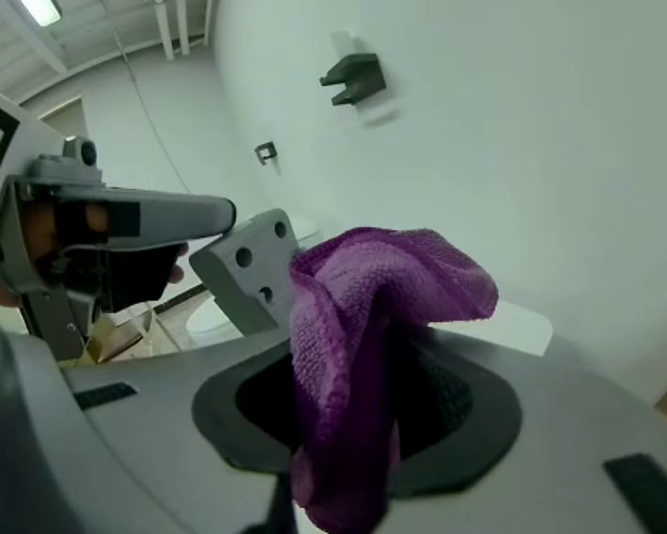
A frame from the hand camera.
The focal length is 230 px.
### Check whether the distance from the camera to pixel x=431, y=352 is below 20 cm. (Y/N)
Y

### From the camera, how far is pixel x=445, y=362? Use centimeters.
7.5 cm

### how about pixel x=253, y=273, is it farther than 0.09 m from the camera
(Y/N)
Y

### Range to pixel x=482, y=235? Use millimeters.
490 mm

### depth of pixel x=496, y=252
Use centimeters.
48.0 cm

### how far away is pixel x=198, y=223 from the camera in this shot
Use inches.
5.2 in

